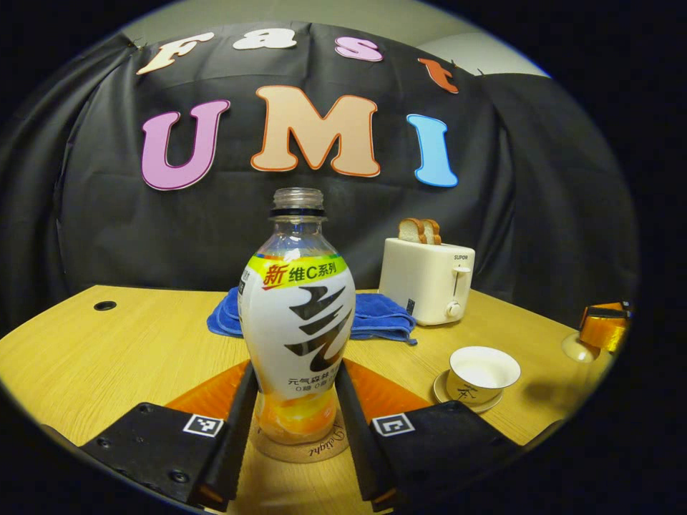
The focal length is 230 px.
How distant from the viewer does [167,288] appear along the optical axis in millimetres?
481

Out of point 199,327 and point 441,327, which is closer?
point 199,327

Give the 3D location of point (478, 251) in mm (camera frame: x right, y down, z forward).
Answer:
(493, -26, 728)

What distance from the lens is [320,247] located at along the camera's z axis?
9.5cm

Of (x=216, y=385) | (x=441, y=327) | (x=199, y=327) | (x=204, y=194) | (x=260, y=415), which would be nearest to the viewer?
(x=216, y=385)

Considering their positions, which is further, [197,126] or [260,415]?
[197,126]

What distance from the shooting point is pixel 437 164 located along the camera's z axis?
2.149 feet

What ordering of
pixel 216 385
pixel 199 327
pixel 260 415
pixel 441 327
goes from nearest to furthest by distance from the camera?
1. pixel 216 385
2. pixel 260 415
3. pixel 199 327
4. pixel 441 327

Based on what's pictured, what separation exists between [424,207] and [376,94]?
1.566ft

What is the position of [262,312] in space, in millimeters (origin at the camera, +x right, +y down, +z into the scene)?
(-31, 25, 84)

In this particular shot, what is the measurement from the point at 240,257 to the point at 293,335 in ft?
1.690

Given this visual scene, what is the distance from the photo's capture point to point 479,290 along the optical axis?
776 millimetres

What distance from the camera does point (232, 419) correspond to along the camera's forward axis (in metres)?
0.061

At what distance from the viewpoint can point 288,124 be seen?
0.514 metres

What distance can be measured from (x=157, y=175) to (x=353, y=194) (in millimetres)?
549

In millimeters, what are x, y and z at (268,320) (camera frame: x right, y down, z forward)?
(-29, 29, 84)

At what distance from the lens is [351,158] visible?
0.593 meters

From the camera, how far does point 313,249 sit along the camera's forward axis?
0.092m

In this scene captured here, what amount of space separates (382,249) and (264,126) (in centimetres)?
52.0

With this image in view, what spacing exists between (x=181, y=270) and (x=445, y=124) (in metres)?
1.013

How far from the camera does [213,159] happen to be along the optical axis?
0.470 meters

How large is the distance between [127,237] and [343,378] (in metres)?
0.671

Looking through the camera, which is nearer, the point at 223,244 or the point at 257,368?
the point at 257,368
